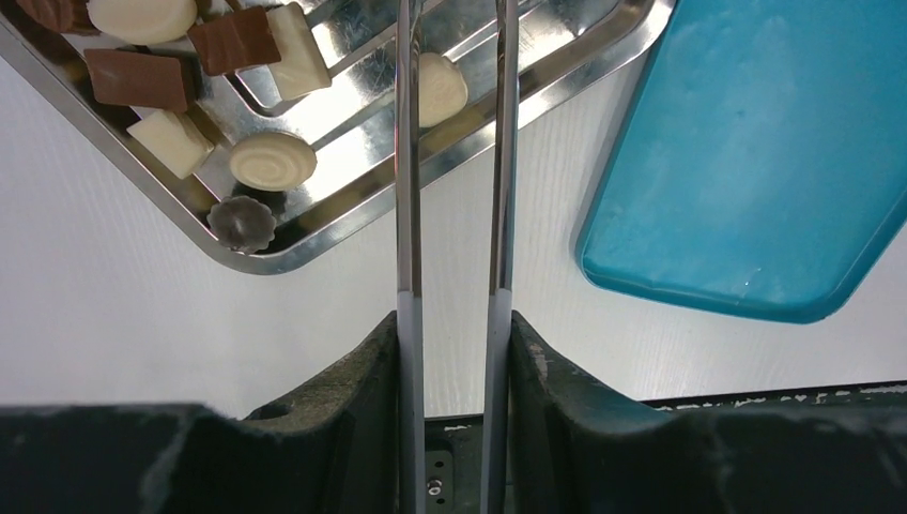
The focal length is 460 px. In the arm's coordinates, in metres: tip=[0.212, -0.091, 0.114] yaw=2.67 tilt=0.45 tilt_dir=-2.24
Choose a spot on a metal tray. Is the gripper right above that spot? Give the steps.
Metal tray: at (584, 36)
Going straight down, the gripper lands at: (437, 207)
Offset right in the image ~ 0.070 m
Offset up in the image ~ 0.082 m
Image right, in the arm's axes = (cos(yaw), sin(yaw)) = (cos(2.67), sin(2.67)) = (-0.891, 0.454)
Image up, in the arm's axes = (-sin(yaw), cos(yaw)) = (-0.454, -0.891)
Move = offset right * image right + offset up * image up = 0.070 * (-0.891, 0.454) + 0.082 * (-0.454, -0.891) = (-0.100, -0.041) m
Goal = tip + move = (0.212, -0.091) + (-0.100, -0.041) = (0.112, -0.132) m
Distance to move = sqrt((-0.100)**2 + (-0.041)**2) = 0.108 m
Lined up (within 0.02 m)? 0.108 >= 0.02, so no
